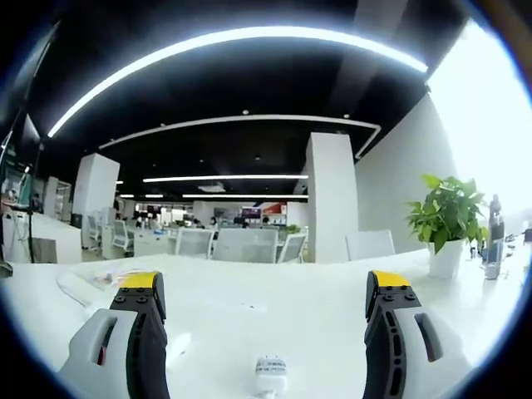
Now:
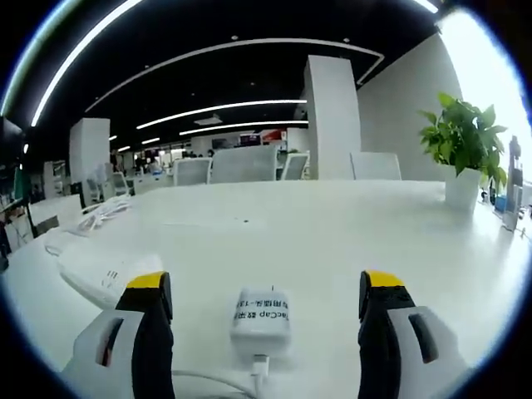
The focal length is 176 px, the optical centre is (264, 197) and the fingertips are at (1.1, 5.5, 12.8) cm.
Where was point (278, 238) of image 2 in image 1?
[279, 321]
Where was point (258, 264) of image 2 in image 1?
[263, 341]
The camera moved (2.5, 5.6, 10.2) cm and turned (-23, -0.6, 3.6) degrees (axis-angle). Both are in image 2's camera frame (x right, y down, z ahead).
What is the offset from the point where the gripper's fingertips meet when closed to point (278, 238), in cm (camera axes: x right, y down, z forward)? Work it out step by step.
Same point in image 1: (279, 321)
Lens distortion: too large to triangulate
Estimated depth ≈ 30.6 cm
Right of the camera ≈ 2.3 cm
Down from the camera ≈ 7.2 cm
From the fingertips = (right, down, depth) - fingertips = (2.3, 7.2, 30.6) - (1.1, 5.5, 12.8) = (1.2, 1.7, 17.8) cm
Would the fingertips close on that exact spot? no
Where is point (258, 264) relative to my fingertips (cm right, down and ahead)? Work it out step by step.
Same point in image 1: (263, 341)
Lens distortion: too large to triangulate
Estimated depth ≈ 22.8 cm
Right of the camera ≈ -0.9 cm
Down from the camera ≈ 9.2 cm
From the fingertips = (right, down, depth) - fingertips = (-0.9, 9.2, 22.8) - (1.1, 5.5, 12.8) = (-2.0, 3.7, 10.0) cm
Would the fingertips close on that exact spot? no
